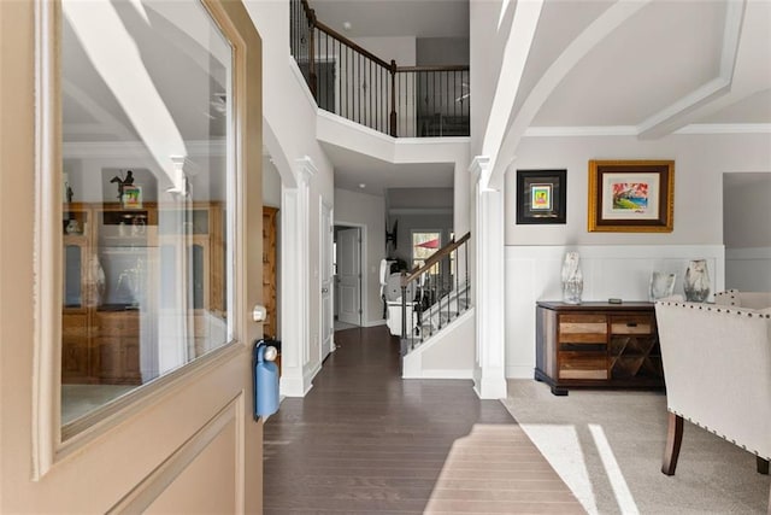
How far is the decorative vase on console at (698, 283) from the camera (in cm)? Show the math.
Edge pixels: (697, 259), (697, 302)
Real size ≈ 39.3 cm
Size in the image = 302 − 259 = 43 px
Focal length ≈ 400 px
Depth = focal length × real size / size in the image = 400 × 39.3 / 43 = 365.6 cm
